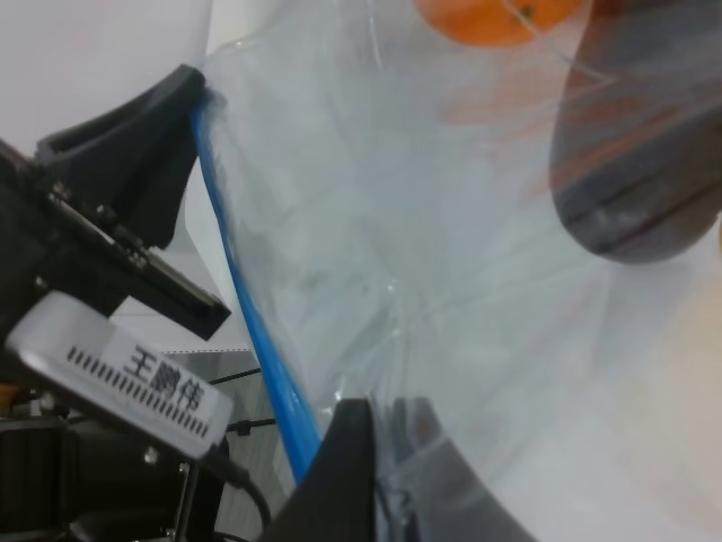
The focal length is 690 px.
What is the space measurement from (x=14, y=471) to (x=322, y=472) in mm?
561

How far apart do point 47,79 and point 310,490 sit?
91.3 cm

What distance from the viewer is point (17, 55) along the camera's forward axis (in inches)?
33.00

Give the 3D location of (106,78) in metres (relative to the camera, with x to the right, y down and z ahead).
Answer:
(-0.329, -0.248, 0.888)

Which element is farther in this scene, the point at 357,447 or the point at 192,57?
the point at 192,57

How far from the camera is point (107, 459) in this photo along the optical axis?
0.60 m

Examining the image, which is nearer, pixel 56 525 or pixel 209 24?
pixel 56 525

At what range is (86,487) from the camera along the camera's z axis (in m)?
0.59

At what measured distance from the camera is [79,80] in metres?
0.88

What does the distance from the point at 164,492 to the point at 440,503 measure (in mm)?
591

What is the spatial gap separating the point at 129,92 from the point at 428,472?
2.989ft

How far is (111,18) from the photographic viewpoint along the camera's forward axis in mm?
844

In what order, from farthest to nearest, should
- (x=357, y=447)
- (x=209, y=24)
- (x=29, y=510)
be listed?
(x=209, y=24), (x=29, y=510), (x=357, y=447)

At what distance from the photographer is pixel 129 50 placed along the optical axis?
34.31 inches

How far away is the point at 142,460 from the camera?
0.61 m

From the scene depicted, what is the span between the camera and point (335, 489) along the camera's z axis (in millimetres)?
86

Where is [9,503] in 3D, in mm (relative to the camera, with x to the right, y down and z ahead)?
(-285, 186, 559)

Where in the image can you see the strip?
(243, 306)
